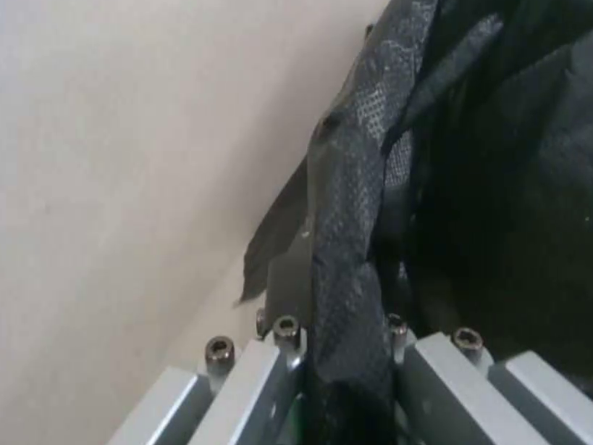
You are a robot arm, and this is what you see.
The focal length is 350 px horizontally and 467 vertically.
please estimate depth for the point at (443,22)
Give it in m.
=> 0.148
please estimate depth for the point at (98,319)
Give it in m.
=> 0.409
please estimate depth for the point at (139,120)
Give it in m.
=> 0.337
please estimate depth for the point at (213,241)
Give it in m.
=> 0.401
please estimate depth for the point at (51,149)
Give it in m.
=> 0.329
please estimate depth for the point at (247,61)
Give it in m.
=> 0.329
